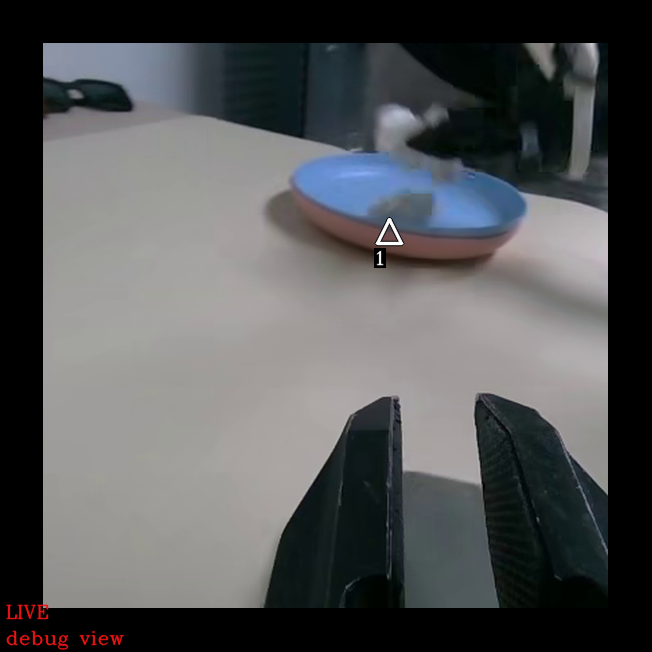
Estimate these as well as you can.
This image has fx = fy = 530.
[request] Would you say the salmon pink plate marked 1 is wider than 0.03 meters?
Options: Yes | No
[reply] Yes
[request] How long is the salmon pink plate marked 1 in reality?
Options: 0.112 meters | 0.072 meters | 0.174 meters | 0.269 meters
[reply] 0.174 meters
